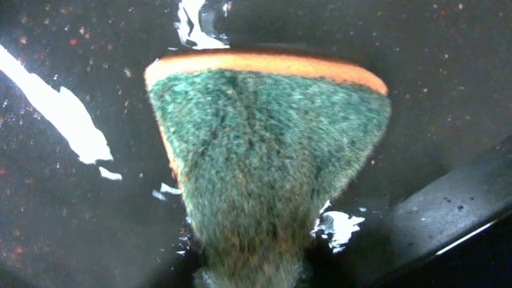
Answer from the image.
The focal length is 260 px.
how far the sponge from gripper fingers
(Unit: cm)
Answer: Around 5 cm.
